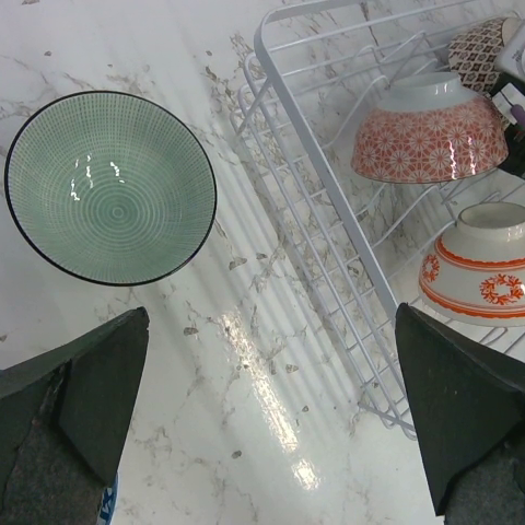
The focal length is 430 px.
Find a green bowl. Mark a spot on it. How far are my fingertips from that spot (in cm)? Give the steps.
Where the fingertips would meet: at (270, 317), depth ≈ 14.9 cm
Green bowl: at (109, 181), depth ≈ 28.2 cm
Ahead = object depth - fingertip depth = 28.2 - 14.9 = 13.3 cm
Right of the fingertips ≈ -10.8 cm
Down from the fingertips ≈ -7.3 cm
Total distance = sqrt(ahead^2 + right^2 + down^2) = sqrt(13.3^2 + (-10.8)^2 + (-7.3)^2) = 18.6 cm
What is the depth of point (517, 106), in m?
0.29
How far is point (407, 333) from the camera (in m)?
0.14
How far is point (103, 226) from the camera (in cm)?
27.6
